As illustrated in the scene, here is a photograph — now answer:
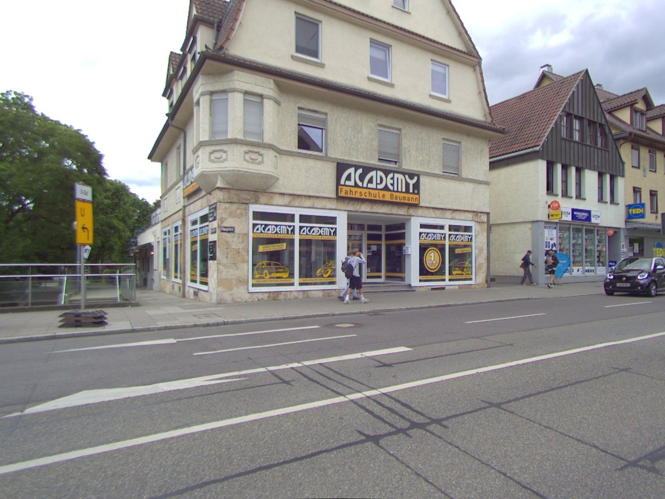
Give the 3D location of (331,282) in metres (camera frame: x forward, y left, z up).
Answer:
(14.78, 0.05, -1.16)

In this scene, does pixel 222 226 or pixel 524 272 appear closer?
pixel 222 226

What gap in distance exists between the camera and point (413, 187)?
54.3 ft

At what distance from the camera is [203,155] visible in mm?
12810

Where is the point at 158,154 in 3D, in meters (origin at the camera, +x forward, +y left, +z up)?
(23.13, 9.75, 5.12)

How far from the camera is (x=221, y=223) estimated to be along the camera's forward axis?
12.8 metres

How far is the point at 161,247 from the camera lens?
23292mm

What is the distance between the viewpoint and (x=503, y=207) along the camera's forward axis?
22642 mm

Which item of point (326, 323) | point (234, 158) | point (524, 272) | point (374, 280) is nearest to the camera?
point (326, 323)

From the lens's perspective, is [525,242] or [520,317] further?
[525,242]

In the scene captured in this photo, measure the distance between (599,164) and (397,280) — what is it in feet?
53.2

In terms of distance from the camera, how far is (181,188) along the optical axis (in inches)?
670

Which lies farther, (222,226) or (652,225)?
(652,225)

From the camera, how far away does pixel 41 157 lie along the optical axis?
28.8 metres

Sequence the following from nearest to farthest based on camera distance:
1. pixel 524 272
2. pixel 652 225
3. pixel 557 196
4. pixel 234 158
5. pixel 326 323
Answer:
pixel 326 323
pixel 234 158
pixel 524 272
pixel 557 196
pixel 652 225

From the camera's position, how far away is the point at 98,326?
8502 millimetres

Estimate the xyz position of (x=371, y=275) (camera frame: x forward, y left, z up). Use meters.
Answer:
(18.02, -1.74, -1.09)

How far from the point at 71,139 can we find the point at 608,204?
38399 millimetres

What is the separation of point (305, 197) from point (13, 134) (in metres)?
27.3

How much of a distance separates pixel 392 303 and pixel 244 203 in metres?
5.58

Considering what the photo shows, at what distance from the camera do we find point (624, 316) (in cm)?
928

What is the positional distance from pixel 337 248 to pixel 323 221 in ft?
3.62

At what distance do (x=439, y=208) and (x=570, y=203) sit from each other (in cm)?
1009
